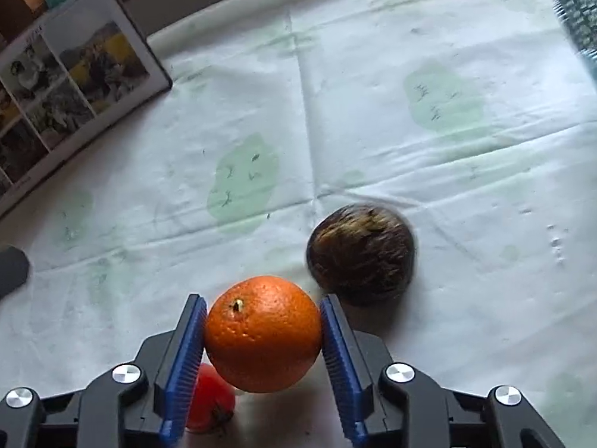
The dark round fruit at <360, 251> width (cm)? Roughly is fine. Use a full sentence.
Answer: The width of the dark round fruit at <360, 251> is 4 centimeters.
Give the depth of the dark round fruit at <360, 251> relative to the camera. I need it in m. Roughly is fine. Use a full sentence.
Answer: From the lens, the dark round fruit at <360, 251> is about 0.12 meters away.
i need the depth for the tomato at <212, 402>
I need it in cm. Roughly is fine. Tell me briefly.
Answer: The tomato at <212, 402> is at a depth of 11 centimeters.
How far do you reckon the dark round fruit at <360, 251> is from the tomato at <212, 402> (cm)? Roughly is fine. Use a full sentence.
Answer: The distance separating the dark round fruit at <360, 251> and the tomato at <212, 402> is roughly 7 centimeters.
